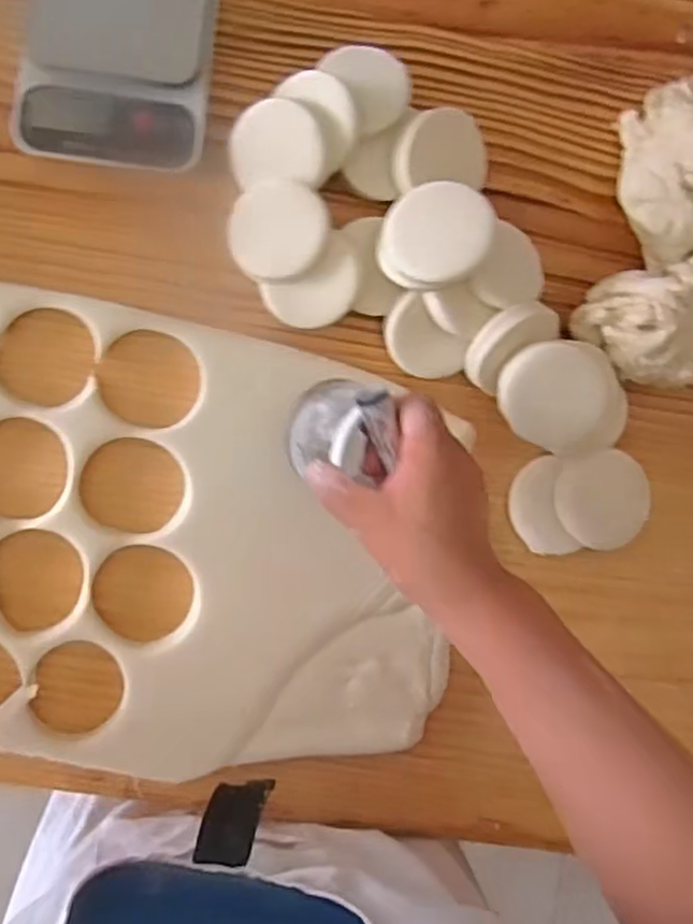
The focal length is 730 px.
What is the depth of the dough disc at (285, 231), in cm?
51.6
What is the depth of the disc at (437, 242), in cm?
50.4
